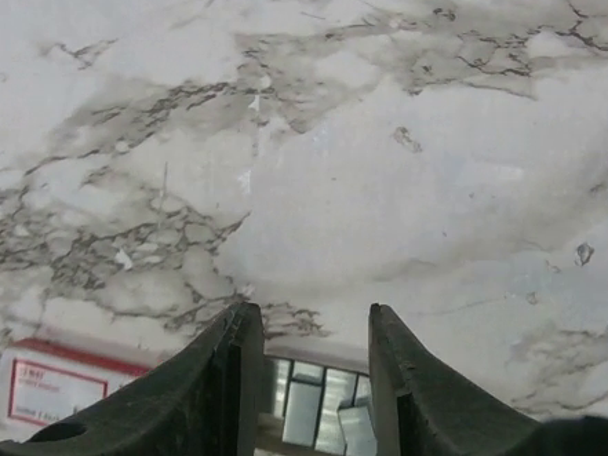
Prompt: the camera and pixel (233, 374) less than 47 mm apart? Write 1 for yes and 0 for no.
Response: 0

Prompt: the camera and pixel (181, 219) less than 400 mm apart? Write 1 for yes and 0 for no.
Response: 1

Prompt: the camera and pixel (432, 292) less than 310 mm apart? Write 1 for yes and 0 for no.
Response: 1

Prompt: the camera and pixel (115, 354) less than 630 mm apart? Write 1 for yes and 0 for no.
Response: 1

